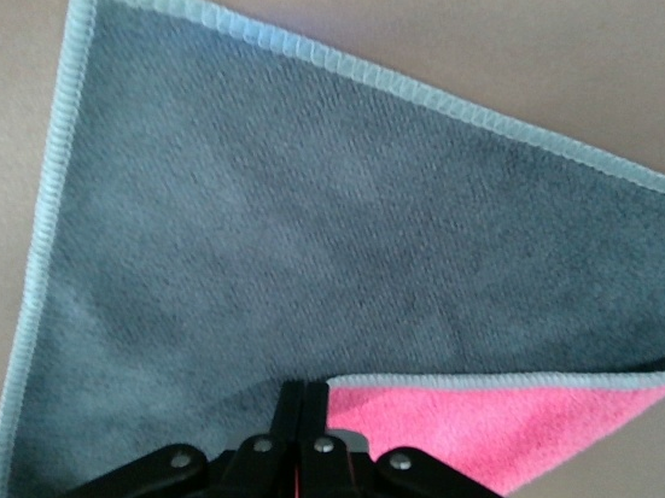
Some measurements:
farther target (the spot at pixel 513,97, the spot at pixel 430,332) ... spot at pixel 430,332
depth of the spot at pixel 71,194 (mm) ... 137
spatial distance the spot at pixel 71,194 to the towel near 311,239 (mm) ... 72
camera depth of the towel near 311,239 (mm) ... 150
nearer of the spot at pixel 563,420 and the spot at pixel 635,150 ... spot at pixel 635,150
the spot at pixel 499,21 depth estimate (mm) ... 134
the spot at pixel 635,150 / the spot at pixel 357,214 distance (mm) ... 95
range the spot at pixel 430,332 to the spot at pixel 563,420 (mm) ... 64
